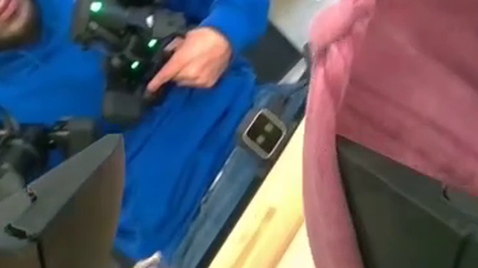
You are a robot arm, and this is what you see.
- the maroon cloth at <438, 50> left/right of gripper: right
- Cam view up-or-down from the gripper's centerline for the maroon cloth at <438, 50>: up
